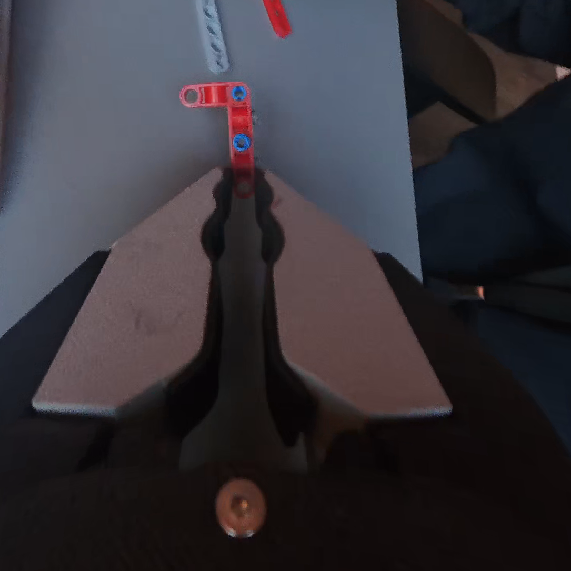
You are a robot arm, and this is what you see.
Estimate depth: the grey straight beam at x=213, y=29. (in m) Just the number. 0.165
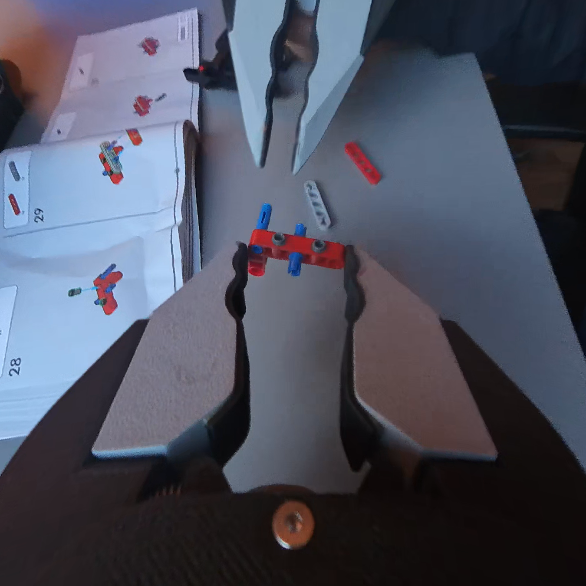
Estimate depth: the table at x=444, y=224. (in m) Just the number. 0.203
